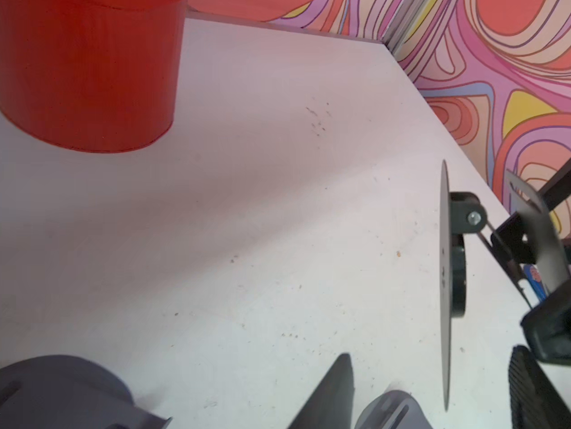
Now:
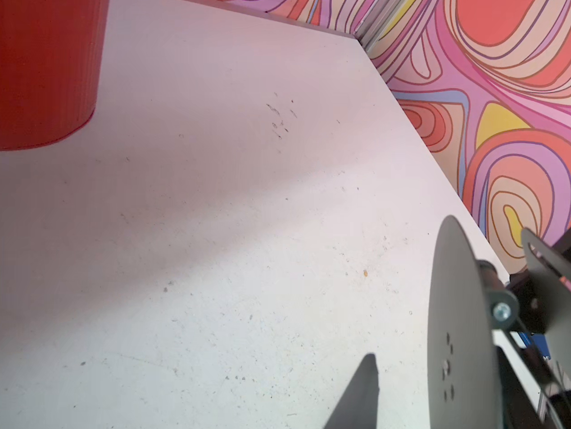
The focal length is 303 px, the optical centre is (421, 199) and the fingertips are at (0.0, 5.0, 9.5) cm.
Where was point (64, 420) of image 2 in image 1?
[165, 355]
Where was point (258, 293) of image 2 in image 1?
[305, 267]
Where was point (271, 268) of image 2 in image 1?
[315, 247]
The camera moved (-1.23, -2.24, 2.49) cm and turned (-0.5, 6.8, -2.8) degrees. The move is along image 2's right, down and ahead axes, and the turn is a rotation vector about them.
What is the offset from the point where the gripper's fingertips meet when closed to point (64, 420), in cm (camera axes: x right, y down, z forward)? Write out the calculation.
Same point in image 1: (165, 355)
Lens distortion: small
Without the rotation = (165, 355) rotated by (0.5, -6.8, 2.8) degrees = (89, 355)
Parallax in y = 355 - 420 = -65 px
Pixels from centre = 355 - 199 = 156 px
Depth = (focal length · move down - pixels from centre · move ahead) / parallax = (303 · (-2.24) - 156 · 2.49) / (-65) = (-678.72 - 388.44) / (-65) = -1067.16 / (-65) = 16.4 cm
Right of the camera ≈ -19.4 cm
Down from the camera ≈ 11.2 cm
From the fingertips = (right, down, depth) - fingertips = (-19.4, 11.2, 16.4) - (0.0, 5.0, 9.5) = (-19.4, 6.2, 6.9) cm
Between the fingers? no
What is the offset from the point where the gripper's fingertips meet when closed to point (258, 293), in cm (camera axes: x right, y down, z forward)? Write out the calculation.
Same point in image 1: (305, 267)
Lens distortion: small
Without the rotation = (305, 267) rotated by (0.5, -6.8, 2.8) degrees = (258, 261)
Parallax in y = 261 - 293 = -32 px
Pixels from centre = 261 - 199 = 62 px
Depth = (focal length · move down - pixels from centre · move ahead) / parallax = (303 · (-2.24) - 62 · 2.49) / (-32) = (-678.72 - 154.38) / (-32) = -833.1 / (-32) = 26.0 cm
Right of the camera ≈ -14.0 cm
Down from the camera ≈ 7.6 cm
From the fingertips = (right, down, depth) - fingertips = (-14.0, 7.6, 26.0) - (0.0, 5.0, 9.5) = (-14.0, 2.6, 16.5) cm
Between the fingers? no
